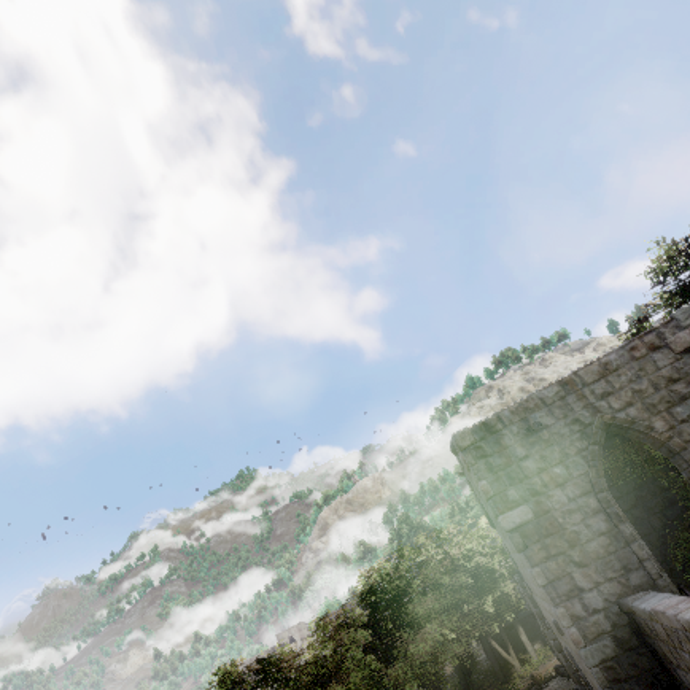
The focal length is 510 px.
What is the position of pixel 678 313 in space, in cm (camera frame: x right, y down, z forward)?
(749, -59, 1182)

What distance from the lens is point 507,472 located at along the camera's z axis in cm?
1131

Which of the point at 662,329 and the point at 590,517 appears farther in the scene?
the point at 662,329

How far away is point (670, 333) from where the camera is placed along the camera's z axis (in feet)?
38.4

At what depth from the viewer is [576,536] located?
10433 millimetres

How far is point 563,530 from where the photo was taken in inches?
415

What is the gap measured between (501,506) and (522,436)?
1677 millimetres

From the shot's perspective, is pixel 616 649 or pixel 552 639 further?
pixel 552 639

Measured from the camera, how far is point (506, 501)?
11.1 metres

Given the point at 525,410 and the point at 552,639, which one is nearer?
the point at 525,410

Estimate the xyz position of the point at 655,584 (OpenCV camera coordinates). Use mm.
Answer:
(6160, 4788, 9689)

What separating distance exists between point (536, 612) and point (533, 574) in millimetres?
10807

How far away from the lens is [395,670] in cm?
1079

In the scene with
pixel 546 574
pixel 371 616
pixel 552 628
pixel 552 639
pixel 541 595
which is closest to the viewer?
pixel 546 574

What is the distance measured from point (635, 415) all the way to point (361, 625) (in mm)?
14602

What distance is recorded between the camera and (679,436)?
1077 centimetres

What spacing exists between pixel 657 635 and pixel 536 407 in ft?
16.5

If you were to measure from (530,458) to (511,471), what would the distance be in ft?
1.68

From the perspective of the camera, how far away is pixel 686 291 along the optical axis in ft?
41.6

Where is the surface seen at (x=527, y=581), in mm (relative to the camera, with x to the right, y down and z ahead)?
(5199, 6801, 13875)

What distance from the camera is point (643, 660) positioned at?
9241 millimetres

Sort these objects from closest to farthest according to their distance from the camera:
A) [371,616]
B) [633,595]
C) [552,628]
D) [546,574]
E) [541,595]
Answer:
[633,595], [546,574], [541,595], [552,628], [371,616]

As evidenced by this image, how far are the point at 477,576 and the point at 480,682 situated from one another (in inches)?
361
